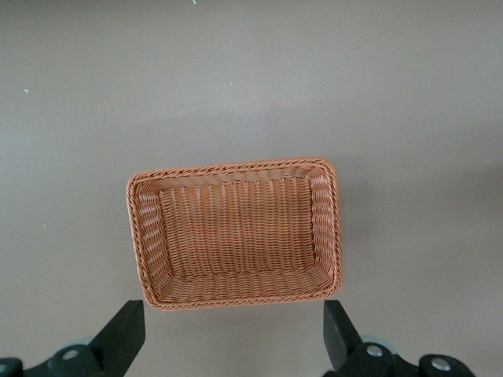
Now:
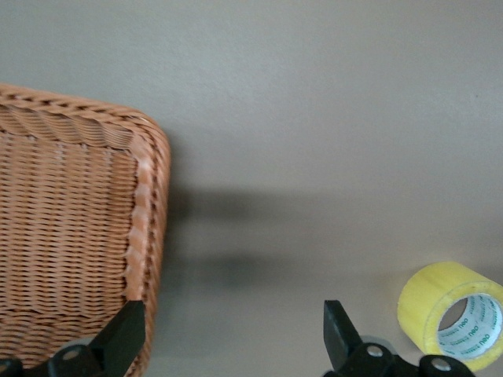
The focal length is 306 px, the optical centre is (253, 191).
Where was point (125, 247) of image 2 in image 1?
[311, 227]
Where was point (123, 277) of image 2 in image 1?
[312, 243]
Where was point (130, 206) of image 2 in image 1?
[310, 204]
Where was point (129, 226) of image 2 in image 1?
[311, 215]
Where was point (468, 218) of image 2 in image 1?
out of view
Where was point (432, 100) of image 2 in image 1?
[467, 105]
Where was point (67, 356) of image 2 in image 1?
on the gripper
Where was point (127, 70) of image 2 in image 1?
[296, 136]
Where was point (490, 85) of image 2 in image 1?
out of view
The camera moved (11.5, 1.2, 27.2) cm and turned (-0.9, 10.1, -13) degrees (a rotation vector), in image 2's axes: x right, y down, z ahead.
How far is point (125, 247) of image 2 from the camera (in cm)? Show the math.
Same point in image 1: (311, 227)
Lens distortion: small
Without the rotation = (311, 227) rotated by (0.9, -10.1, 13) degrees = (248, 228)
Parallax in x = 248 - 125 = 123 px
Pixels from centre = 248 - 253 = -5 px
Depth = (focal length × move right - pixels from centre × move ahead) / parallax = (306 × 11.5 - (-5) × 27.2) / 123 = (3519 - (-136)) / 123 = 3655 / 123 = 29.7 cm
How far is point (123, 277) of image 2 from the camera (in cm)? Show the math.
Same point in image 1: (312, 243)
Lens distortion: small
Without the rotation = (312, 243) rotated by (0.9, -10.1, 13) degrees = (245, 243)
Parallax in x = 245 - 123 = 122 px
Pixels from centre = 245 - 253 = -8 px
Depth = (focal length × move right - pixels from centre × move ahead) / parallax = (306 × 11.5 - (-8) × 27.2) / 122 = (3519 - (-217.6)) / 122 = 3736.6 / 122 = 30.6 cm
